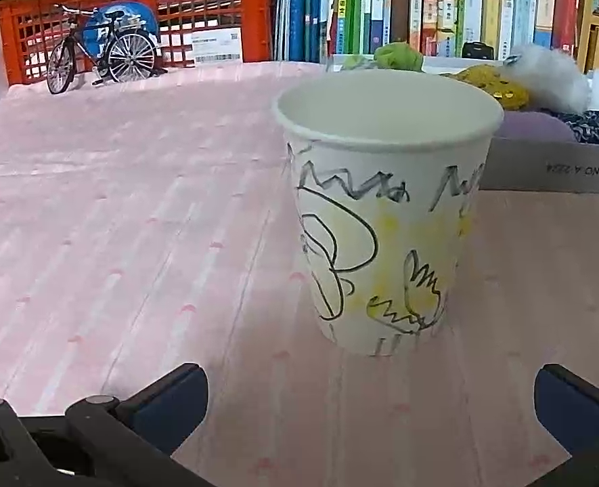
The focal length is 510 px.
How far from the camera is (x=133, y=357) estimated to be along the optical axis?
188 millimetres

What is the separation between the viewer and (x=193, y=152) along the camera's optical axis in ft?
1.159

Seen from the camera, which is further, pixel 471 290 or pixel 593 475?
pixel 471 290

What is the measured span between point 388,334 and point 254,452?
6.4 centimetres

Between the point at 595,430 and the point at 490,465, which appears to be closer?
the point at 595,430

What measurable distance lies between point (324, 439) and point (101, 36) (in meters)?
0.552

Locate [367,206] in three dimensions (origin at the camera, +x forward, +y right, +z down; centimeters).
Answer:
(14.5, 2.0, -1.1)

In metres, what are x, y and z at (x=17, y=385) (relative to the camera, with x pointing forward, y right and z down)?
(0.175, -0.115, 0.055)

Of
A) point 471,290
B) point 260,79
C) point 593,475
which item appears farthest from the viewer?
point 260,79

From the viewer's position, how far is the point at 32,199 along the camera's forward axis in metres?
0.310

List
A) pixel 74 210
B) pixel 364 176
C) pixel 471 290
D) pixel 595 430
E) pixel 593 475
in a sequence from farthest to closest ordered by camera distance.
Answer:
pixel 74 210 > pixel 471 290 > pixel 364 176 > pixel 595 430 > pixel 593 475

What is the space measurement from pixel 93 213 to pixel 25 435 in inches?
9.03

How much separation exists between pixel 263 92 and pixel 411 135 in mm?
308

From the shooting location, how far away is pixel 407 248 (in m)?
0.153

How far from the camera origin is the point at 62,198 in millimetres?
306

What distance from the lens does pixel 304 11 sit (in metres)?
0.540

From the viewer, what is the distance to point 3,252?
25.7 cm

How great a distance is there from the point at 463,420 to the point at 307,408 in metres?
0.053

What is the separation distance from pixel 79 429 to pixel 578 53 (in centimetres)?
62.8

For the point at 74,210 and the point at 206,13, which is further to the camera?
the point at 206,13

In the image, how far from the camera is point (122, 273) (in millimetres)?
234

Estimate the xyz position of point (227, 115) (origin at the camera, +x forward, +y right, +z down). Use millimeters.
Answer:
(415, -62, -107)

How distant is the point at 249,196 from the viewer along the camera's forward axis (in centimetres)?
29.2
